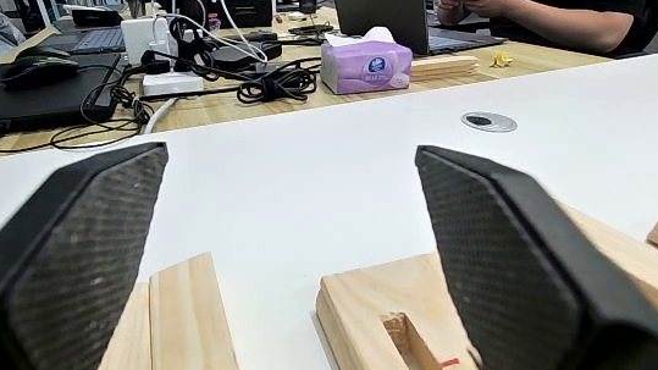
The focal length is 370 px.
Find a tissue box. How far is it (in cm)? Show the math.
Pixel: (374, 66)
Endpoints: (366, 42), (366, 92)
Size in the image = 92 - 42 = 50 px
Physical size ≈ 7.8 cm
Depth = focal length * physical size / size in the image = 370 * 7.8 / 50 = 57.7 cm
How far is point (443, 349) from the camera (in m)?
0.159
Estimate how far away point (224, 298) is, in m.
0.216
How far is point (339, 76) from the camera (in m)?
0.558
